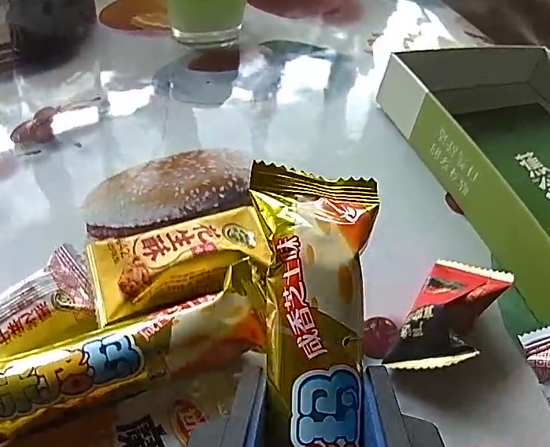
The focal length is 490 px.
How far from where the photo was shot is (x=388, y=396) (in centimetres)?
10.0

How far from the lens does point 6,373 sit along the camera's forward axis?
0.440ft

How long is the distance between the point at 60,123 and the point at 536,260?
25.0 centimetres

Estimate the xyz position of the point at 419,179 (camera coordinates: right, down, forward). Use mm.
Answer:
(76, -24, 247)

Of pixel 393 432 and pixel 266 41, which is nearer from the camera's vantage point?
pixel 393 432

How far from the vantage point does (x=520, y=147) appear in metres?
0.27

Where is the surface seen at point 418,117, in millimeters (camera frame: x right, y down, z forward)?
(76, -58, 248)

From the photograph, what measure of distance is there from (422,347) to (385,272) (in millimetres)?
46

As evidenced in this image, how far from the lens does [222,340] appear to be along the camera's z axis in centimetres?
16.1

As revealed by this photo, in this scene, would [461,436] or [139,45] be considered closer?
[461,436]

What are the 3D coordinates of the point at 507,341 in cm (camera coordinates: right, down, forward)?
(10.2, 5.1, 19.1)

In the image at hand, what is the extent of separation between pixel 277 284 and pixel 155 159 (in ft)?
0.47

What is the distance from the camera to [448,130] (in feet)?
0.75

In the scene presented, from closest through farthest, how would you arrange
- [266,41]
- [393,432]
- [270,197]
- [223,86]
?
[393,432]
[270,197]
[223,86]
[266,41]

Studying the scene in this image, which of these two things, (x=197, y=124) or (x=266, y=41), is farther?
(x=266, y=41)

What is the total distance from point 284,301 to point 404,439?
0.04 metres

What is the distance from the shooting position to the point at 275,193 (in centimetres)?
13.1

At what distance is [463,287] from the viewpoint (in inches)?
7.27

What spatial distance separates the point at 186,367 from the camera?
15.7cm

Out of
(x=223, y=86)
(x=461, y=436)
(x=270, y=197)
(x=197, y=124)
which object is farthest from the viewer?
(x=223, y=86)

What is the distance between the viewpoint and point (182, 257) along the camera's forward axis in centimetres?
17.6

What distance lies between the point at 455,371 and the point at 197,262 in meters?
0.11

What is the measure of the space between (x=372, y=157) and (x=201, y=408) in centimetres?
15.8
